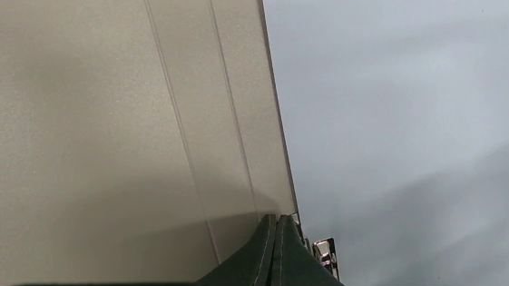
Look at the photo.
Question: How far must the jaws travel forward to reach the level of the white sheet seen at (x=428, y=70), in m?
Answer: Approx. 0.063 m

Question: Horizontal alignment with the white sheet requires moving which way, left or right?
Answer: Right

